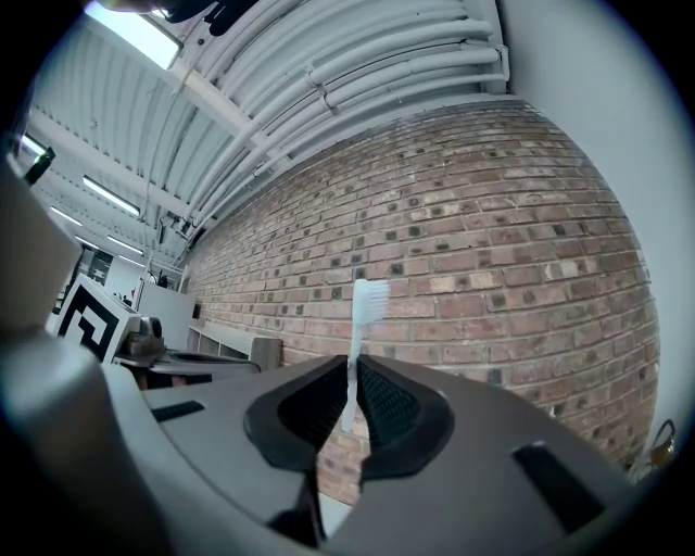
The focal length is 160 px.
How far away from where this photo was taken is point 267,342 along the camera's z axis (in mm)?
522

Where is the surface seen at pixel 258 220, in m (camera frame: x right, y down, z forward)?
(-0.657, -0.387, 1.039)

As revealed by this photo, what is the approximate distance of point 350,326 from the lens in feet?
1.571

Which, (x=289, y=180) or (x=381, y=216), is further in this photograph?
(x=289, y=180)

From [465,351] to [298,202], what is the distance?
97.8cm

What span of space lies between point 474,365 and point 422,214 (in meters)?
0.446

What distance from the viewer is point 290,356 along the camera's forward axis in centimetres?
54.5

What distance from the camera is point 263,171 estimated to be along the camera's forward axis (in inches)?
42.30

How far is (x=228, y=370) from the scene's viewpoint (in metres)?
0.116

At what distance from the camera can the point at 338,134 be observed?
0.899m

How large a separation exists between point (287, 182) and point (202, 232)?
2.388 metres

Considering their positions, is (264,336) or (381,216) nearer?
(381,216)

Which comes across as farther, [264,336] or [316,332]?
[264,336]

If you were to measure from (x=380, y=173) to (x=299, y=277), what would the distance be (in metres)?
0.560

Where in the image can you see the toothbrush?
[359,303]

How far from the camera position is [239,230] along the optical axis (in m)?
1.190

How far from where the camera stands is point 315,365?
92mm

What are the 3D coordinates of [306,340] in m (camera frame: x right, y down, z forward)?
(-0.156, 0.222, 0.535)
